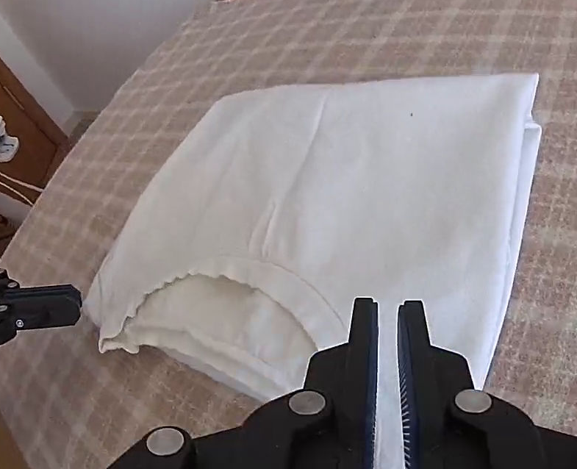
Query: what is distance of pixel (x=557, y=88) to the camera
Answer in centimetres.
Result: 22.1 cm
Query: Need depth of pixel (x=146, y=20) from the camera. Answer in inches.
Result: 35.1 in
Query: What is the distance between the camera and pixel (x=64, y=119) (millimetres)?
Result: 1623 mm
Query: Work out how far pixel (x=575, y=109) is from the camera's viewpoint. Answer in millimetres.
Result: 207 mm
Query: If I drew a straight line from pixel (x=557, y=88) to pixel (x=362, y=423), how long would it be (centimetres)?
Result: 23.6 cm
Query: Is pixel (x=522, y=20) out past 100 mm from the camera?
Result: yes
